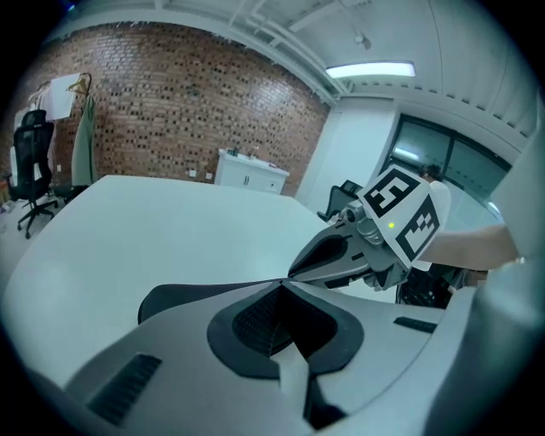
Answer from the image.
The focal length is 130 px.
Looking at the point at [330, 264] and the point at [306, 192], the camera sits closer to the point at [330, 264].
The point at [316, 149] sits 2.46 m from the camera.
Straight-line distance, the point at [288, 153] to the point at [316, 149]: 0.68 m.
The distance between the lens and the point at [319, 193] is 2.41 m.
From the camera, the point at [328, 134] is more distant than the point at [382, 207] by 2.11 m.
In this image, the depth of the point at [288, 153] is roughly 2.26 m.
